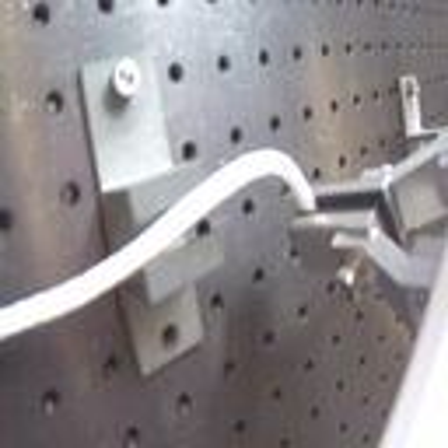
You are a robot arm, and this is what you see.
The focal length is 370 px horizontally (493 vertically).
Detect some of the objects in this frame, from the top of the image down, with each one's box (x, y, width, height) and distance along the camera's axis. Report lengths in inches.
1. gray metal bracket: [80, 52, 144, 322]; 5.2 in
2. silver screw: [112, 60, 28, 38]; 4.8 in
3. gray metal bracket: [399, 74, 39, 80]; 9.9 in

